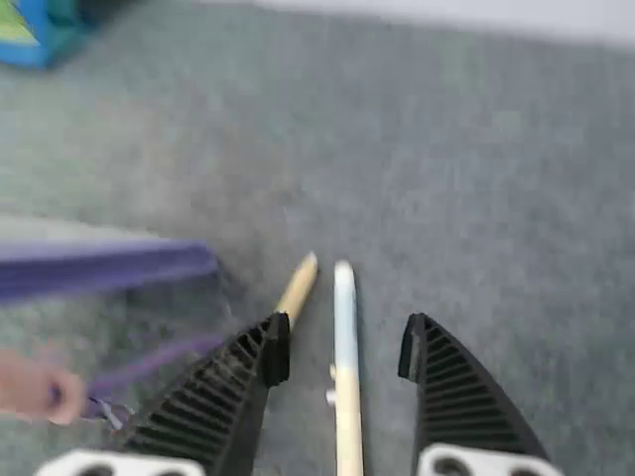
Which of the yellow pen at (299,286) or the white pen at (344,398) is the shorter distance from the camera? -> white pen
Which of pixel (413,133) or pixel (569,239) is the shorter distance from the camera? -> pixel (569,239)
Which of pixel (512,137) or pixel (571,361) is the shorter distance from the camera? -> pixel (571,361)
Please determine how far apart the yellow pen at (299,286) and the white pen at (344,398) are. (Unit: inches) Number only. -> 2.7
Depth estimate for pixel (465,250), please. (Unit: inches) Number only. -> 10.5
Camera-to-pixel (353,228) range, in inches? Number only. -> 11.2
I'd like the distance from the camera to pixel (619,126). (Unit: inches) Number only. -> 11.9
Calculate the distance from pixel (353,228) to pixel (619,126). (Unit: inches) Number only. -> 7.6
